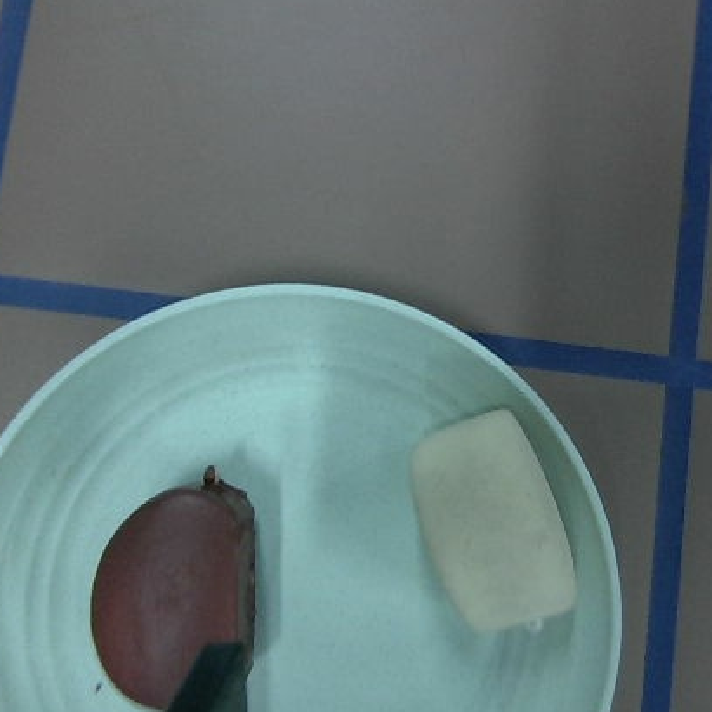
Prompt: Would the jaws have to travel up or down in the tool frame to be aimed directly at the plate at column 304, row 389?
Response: Up

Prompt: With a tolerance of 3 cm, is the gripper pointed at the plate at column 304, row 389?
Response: No

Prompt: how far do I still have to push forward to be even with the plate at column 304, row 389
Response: About 0.106 m

